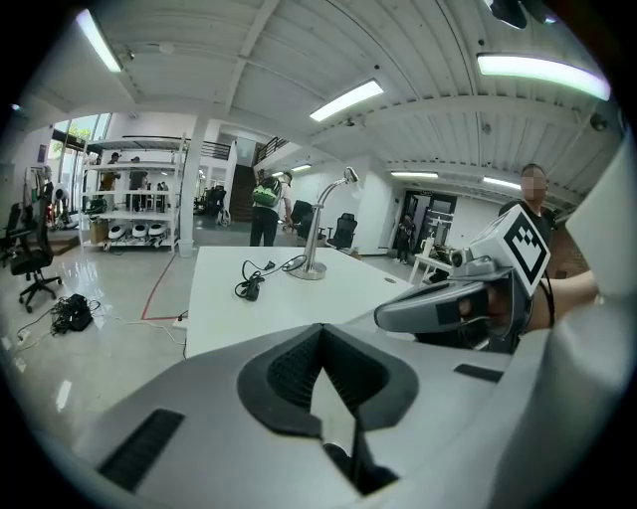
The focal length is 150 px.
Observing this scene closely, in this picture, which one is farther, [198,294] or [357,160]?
[357,160]

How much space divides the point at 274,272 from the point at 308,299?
0.586 ft

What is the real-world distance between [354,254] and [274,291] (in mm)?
3756

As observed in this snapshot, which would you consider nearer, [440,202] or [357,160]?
[357,160]

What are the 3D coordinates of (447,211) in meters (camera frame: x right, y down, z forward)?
(4.267, -1.418, 4.036)

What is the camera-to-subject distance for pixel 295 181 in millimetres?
4966

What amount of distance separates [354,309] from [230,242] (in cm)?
337.4

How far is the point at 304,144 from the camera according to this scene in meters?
3.105

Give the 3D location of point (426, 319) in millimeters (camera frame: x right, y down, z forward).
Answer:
(92, 57, 107)

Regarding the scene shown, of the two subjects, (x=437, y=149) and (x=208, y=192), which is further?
(x=208, y=192)

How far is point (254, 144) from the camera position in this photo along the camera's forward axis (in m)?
4.310

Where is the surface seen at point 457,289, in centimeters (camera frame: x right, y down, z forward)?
(12.2, 3.2, 10.4)

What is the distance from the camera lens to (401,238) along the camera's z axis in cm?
491.0

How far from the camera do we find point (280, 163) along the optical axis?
4.554 meters

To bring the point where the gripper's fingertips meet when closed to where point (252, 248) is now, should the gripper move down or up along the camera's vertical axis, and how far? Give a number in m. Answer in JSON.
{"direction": "up", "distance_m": 0.081}

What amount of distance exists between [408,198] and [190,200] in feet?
20.679

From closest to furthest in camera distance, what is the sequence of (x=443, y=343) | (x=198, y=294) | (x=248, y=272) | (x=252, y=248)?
(x=443, y=343) → (x=198, y=294) → (x=248, y=272) → (x=252, y=248)

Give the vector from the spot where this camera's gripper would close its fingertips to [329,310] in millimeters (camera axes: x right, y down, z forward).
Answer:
(17, 91, 251)

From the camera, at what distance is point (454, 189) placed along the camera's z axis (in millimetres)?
3479

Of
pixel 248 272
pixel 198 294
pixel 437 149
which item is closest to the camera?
pixel 198 294

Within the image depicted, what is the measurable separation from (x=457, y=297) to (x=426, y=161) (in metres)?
4.467

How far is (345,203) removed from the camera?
3.864 metres

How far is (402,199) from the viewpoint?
482.1cm

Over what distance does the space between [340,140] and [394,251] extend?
13.030ft

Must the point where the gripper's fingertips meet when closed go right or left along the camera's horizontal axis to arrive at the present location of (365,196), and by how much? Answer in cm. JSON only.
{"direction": "right", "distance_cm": 118.8}

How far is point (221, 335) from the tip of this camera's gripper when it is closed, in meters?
0.223

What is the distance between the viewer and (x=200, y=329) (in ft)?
0.674
